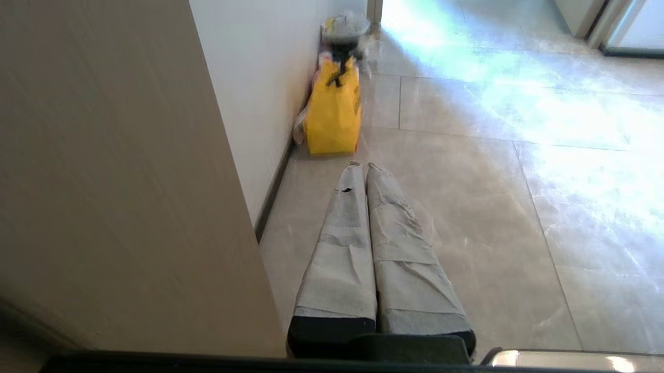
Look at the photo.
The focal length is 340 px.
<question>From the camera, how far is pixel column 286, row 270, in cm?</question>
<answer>85.2 centimeters.</answer>
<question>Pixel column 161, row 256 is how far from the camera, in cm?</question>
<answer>19.3 centimeters.</answer>
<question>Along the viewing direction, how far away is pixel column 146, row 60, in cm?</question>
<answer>17.3 centimeters.</answer>
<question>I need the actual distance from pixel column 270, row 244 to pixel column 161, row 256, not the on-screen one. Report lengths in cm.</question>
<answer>72.5 centimeters.</answer>
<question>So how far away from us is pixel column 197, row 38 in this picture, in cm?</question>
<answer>22.8 centimeters.</answer>
